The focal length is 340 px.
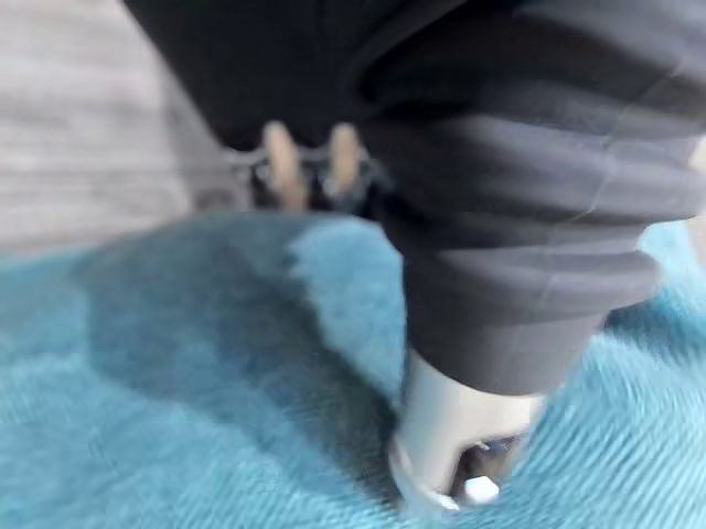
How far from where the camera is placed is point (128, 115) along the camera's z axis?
547 mm

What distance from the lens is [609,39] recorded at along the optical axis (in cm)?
6.7

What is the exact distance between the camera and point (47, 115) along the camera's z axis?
467 mm

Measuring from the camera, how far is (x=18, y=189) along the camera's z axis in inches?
17.53

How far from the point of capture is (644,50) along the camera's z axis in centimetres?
6.7

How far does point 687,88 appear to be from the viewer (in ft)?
0.238

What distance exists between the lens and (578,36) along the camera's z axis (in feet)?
0.222

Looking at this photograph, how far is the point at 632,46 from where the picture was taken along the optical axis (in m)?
0.067
